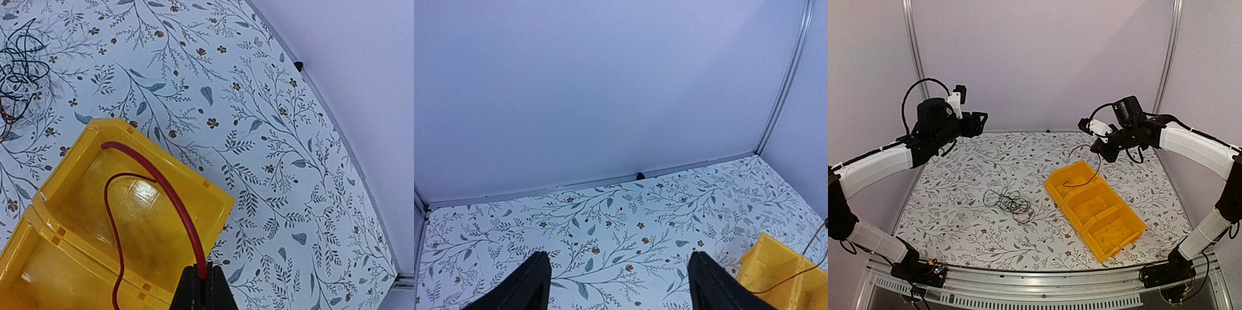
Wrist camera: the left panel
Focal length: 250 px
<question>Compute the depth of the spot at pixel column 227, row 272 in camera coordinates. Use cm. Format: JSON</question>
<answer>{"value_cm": 30}</answer>
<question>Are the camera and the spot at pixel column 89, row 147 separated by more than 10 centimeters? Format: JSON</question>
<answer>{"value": true}</answer>
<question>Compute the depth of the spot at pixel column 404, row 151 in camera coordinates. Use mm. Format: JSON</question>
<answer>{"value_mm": 356}</answer>
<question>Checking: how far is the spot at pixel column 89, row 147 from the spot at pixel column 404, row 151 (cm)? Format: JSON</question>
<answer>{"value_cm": 50}</answer>
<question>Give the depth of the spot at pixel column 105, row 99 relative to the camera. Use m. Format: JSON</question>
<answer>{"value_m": 0.30}</answer>
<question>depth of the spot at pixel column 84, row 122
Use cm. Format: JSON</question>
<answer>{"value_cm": 29}</answer>
